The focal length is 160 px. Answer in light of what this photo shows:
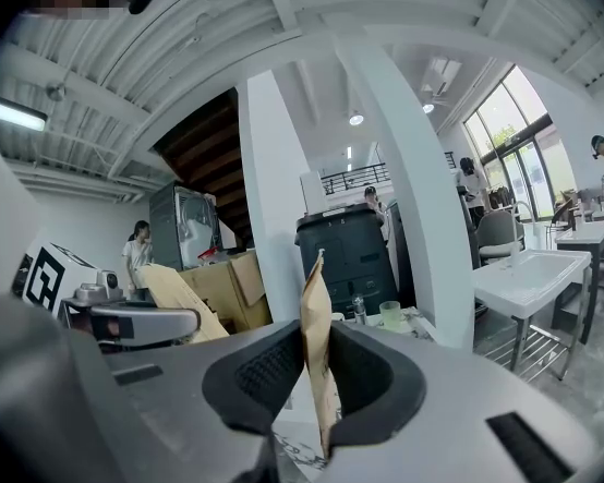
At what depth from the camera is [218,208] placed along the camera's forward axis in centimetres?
245.7

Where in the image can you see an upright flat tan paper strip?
(315,320)

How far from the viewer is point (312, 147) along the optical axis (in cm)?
541.3

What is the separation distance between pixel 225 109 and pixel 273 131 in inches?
22.40

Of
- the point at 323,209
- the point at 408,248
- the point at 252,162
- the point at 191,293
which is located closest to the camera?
the point at 191,293

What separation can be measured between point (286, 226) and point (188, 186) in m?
1.093

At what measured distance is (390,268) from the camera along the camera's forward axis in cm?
92.8

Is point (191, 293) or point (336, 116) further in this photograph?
point (336, 116)

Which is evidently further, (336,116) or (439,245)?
(336,116)

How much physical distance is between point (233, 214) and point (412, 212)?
7.972 ft

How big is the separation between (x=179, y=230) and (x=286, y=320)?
46.26 inches

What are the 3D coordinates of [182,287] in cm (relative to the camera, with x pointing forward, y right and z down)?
(15.4, -12.7, 4.8)

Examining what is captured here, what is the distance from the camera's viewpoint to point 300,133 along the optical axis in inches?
203.69

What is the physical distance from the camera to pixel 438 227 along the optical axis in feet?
1.725

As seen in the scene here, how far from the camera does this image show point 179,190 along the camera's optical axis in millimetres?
1323

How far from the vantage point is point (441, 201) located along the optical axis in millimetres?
518

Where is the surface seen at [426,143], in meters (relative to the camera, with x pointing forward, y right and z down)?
(0.521, 0.523, -0.420)

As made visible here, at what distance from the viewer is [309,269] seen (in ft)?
3.310
